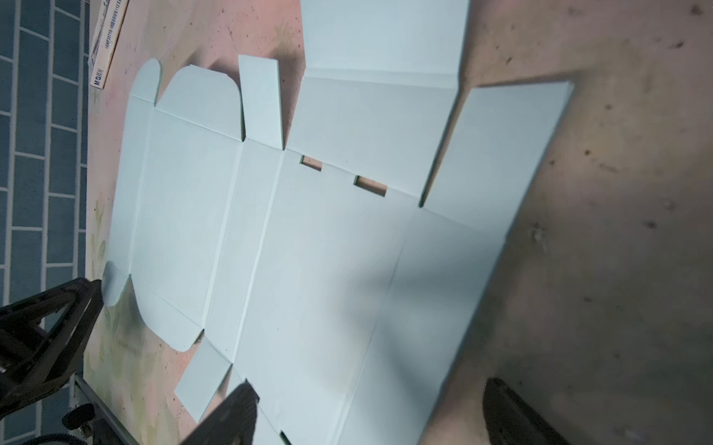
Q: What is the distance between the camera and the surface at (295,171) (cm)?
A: roughly 16.1 cm
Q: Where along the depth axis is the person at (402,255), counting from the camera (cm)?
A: not in this picture
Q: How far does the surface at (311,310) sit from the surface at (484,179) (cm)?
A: roughly 10.3 cm
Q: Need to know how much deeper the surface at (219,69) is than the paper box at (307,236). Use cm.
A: roughly 8.3 cm
